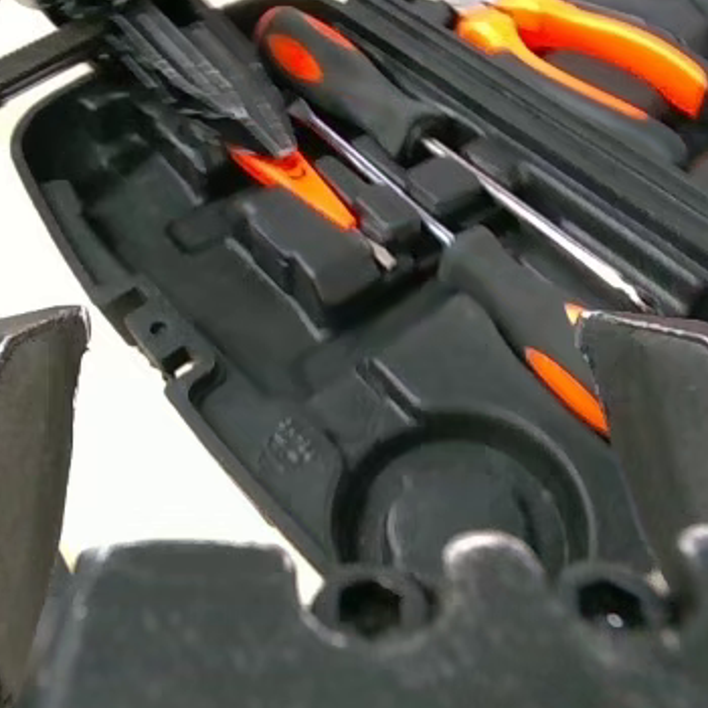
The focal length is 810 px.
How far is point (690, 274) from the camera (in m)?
0.22
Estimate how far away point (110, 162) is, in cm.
29.4
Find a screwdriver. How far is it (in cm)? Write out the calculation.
Pixel: (537, 318)
Endpoints: (441, 279), (489, 232)
Apparent size = sqrt((489 - 441)^2 + (279 - 232)^2) = 67 px
Real size ≈ 1.9 cm
Distance from the camera = focal length * real size / apparent size = 810 * 1.9 / 67 = 23.0 cm
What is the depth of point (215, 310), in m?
0.25
